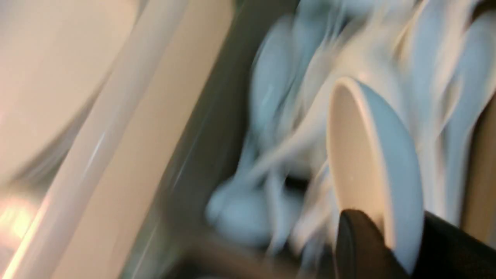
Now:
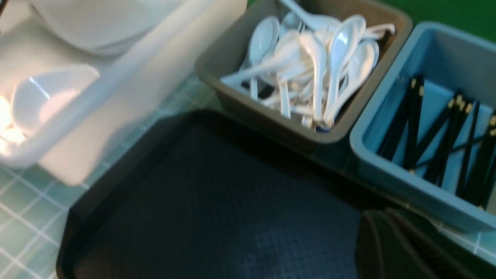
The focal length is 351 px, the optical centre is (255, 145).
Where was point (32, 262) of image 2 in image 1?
out of view
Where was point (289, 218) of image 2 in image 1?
out of view
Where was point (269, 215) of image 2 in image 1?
out of view
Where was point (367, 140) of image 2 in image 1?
out of view
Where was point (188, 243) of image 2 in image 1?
out of view
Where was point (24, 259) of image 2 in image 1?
out of view
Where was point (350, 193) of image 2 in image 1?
out of view
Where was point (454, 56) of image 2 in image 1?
out of view
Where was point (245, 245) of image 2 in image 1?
out of view
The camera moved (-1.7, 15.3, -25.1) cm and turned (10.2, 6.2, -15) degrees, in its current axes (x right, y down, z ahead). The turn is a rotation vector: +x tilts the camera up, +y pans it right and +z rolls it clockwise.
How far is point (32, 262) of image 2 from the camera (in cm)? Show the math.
In image 1: out of view, so can't triangulate
Estimated depth ≈ 42.8 cm
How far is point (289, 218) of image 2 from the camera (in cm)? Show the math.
In image 1: out of view, so can't triangulate
Estimated depth ≈ 47.2 cm
